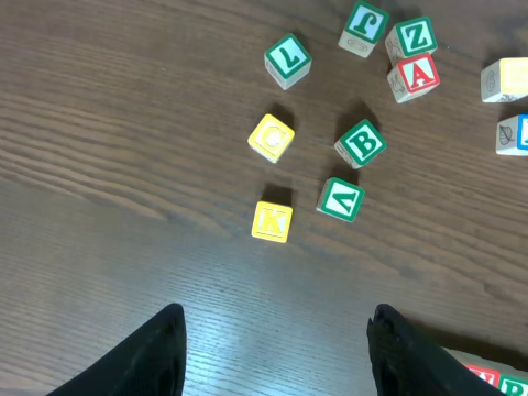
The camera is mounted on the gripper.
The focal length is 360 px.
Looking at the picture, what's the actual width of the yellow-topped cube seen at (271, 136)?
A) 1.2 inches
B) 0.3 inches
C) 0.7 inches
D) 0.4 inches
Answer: A
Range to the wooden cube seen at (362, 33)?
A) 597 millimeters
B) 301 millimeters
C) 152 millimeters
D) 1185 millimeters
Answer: B
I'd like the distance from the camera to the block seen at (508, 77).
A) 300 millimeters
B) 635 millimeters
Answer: A
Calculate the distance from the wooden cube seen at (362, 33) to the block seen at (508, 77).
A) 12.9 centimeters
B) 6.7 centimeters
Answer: A
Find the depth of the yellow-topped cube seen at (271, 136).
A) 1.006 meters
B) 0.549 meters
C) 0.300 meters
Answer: C
